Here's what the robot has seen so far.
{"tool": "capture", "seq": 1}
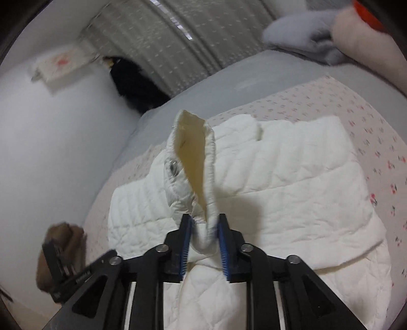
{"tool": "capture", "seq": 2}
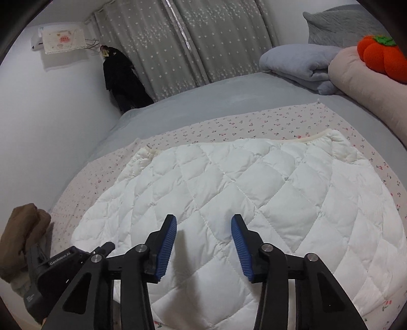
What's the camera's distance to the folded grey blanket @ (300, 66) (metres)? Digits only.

0.450

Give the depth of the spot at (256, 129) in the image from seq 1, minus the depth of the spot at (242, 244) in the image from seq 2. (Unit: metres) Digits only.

0.169

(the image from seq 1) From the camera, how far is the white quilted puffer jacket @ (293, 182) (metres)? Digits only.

0.164

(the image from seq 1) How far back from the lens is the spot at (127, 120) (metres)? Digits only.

1.805

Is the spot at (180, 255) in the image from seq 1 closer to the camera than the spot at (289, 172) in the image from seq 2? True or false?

true

